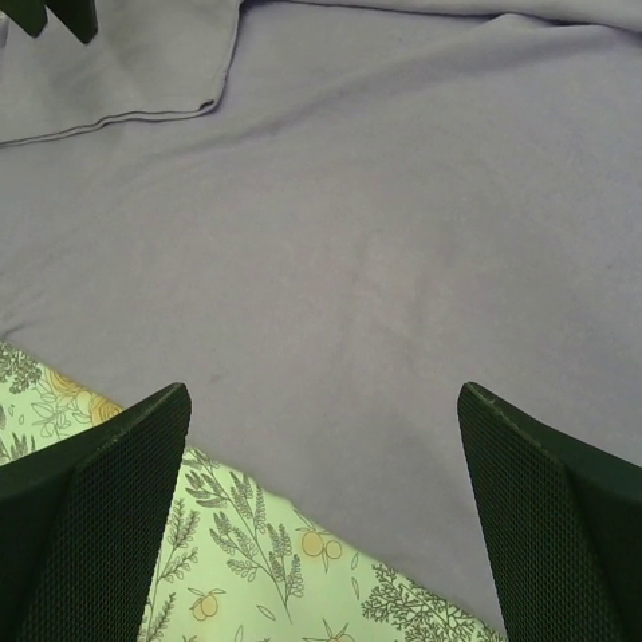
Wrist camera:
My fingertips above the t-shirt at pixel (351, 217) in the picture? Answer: No.
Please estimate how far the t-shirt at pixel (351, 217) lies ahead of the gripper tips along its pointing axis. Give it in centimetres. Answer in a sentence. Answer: Moving straight along its axis, the tool tip reaches the level of the t-shirt after 16.7 centimeters.
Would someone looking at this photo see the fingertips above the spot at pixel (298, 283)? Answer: No.
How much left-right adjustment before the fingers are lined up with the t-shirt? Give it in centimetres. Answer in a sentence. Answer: The sideways correction needed to align the end effector with the t-shirt is 1.5 centimeters right.
